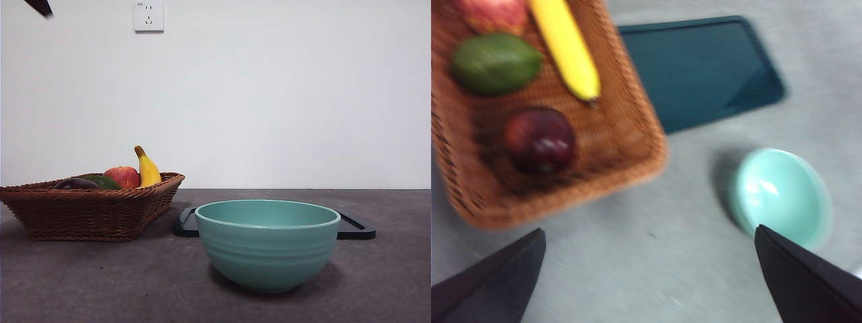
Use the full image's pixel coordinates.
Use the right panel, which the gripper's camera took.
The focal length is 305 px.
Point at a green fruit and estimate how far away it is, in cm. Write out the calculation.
Location: (495, 62)
Edges: (497, 33), (497, 93)
Size in pixels = 93 − 33 = 60 px
Real size ≈ 5.7 cm
Distance = focal length × real size ÷ size in pixels = 305 × 5.7 ÷ 60 = 29.0 cm
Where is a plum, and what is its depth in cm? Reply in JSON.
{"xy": [540, 140], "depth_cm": 27.3}
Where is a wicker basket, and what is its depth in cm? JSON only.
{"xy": [634, 165], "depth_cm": 31.0}
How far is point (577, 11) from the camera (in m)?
0.37
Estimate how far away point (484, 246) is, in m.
0.29
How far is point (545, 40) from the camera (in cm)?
34.7
